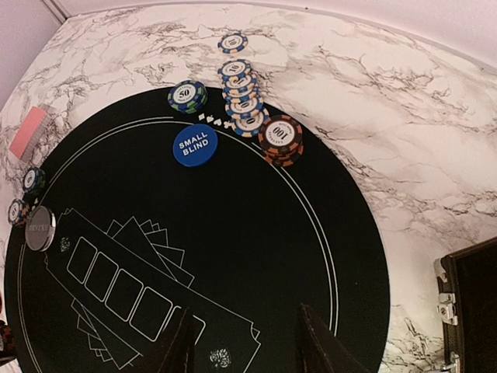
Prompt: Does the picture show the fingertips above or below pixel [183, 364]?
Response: above

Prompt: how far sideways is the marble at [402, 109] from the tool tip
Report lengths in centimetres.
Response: right 17.1 cm

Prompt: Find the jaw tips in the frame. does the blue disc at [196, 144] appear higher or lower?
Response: higher

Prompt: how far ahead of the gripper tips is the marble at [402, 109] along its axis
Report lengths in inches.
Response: roughly 7.5 in

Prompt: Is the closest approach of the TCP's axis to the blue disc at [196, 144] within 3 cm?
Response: no

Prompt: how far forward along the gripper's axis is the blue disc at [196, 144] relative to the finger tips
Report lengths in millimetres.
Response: roughly 198 mm

